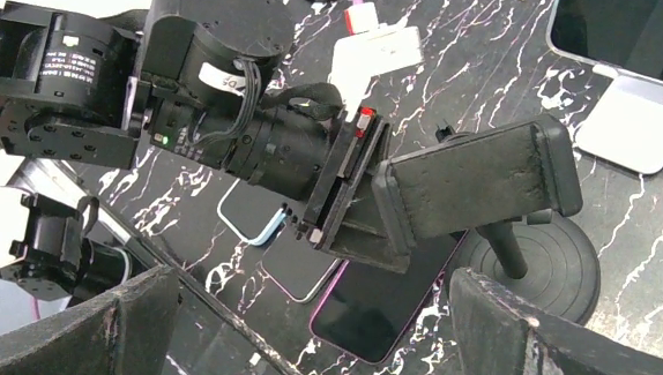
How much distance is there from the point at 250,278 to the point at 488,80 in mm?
295

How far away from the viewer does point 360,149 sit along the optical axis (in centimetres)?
32.4

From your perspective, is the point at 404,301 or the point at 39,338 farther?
the point at 404,301

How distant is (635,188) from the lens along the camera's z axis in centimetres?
37.0

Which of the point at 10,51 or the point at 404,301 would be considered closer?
the point at 10,51

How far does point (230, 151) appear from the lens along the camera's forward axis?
31.3 centimetres

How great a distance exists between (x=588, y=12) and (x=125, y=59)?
30.6 centimetres

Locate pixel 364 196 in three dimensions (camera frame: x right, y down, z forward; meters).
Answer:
(0.022, 0.007, 0.335)

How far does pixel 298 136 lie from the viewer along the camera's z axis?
32.2 cm

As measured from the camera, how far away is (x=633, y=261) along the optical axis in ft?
1.147

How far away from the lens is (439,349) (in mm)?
383

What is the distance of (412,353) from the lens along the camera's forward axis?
0.390 m

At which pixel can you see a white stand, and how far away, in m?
(639,121), 0.383 m

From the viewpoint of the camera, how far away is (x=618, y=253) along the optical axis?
0.356 meters

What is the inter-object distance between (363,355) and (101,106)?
10.62 inches

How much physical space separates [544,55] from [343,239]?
0.262m

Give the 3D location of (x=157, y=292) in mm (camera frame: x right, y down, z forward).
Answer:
(-46, 28, 131)

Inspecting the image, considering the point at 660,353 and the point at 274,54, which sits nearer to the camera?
the point at 274,54
